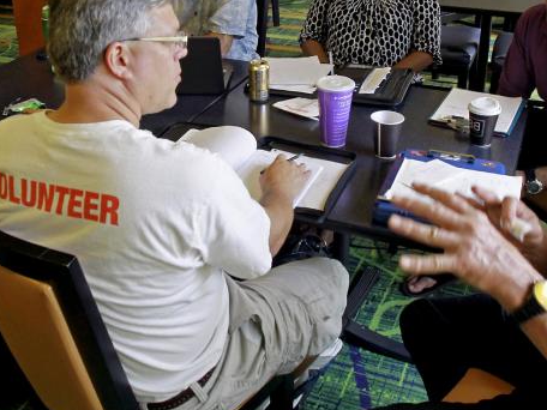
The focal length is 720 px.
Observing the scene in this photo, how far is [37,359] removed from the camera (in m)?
1.44

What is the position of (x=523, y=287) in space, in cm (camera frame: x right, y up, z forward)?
(40, -13, 114)

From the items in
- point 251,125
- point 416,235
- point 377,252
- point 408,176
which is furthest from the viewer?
point 377,252

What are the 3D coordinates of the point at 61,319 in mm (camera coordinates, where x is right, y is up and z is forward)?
(-362, -194, 1265)

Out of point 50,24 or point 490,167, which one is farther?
point 490,167

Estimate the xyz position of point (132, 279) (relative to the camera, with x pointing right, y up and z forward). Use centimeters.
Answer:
(-25, -13, 132)

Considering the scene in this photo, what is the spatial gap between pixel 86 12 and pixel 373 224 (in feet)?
2.51

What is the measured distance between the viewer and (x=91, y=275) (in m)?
1.31

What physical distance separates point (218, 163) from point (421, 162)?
0.72 meters

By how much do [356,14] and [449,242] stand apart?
1.95 m

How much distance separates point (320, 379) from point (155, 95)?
1265 millimetres

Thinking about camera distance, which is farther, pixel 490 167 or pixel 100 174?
pixel 490 167

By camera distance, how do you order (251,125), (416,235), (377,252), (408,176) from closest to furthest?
(416,235)
(408,176)
(251,125)
(377,252)

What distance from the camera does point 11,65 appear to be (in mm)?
2629

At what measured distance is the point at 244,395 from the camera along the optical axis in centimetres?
162

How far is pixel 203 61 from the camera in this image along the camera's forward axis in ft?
7.62

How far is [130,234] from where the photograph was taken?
4.12ft

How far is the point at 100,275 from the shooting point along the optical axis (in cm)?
131

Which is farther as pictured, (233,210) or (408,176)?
(408,176)

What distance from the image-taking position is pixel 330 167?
188cm

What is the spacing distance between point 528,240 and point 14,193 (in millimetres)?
1082

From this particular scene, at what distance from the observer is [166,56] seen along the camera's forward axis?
142 centimetres

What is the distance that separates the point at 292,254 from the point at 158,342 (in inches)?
34.6
